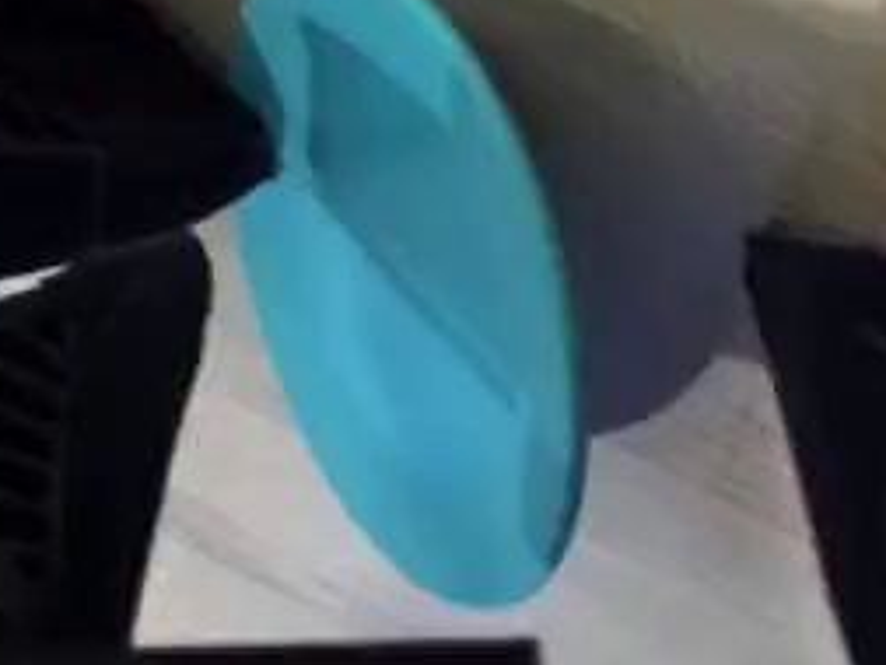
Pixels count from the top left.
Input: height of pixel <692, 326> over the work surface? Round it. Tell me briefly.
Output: Its height is 0 in.
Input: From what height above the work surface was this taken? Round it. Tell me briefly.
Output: The camera is at 7 in.
